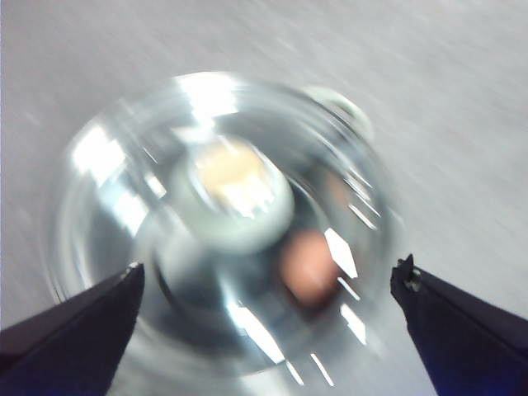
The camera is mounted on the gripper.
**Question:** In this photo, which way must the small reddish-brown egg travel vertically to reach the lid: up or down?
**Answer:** Up

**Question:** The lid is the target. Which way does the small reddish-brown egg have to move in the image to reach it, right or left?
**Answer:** Left

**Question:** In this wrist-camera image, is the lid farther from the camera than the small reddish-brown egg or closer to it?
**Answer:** Closer

